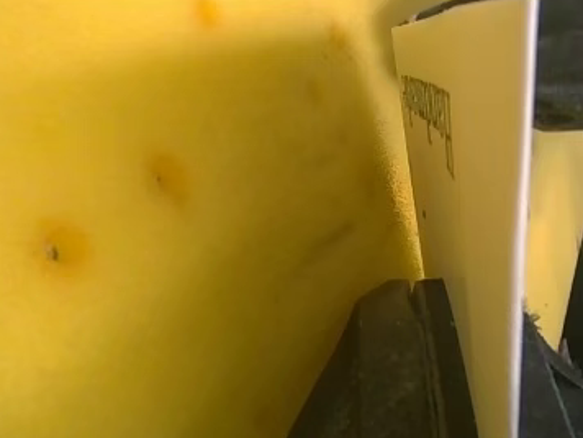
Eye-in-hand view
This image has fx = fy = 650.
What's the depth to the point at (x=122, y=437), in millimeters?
66 mm.
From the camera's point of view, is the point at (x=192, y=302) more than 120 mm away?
No.
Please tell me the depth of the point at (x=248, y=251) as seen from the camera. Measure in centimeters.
8.2 cm.
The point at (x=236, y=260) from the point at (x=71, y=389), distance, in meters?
0.025 m.
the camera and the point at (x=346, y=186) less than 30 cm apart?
Yes.
